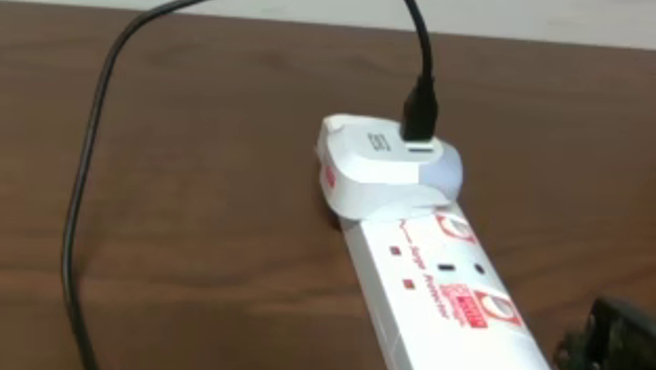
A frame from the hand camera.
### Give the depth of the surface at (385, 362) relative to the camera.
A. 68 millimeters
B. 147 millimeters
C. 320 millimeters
C. 320 millimeters

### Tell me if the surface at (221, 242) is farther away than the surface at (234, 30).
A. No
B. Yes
A. No

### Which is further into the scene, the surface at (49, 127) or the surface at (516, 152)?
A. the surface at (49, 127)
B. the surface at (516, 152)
B. the surface at (516, 152)

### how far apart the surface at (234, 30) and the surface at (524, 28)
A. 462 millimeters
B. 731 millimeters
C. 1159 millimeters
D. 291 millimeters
D. 291 millimeters

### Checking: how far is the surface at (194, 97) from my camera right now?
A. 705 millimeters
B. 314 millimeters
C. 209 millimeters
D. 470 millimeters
D. 470 millimeters

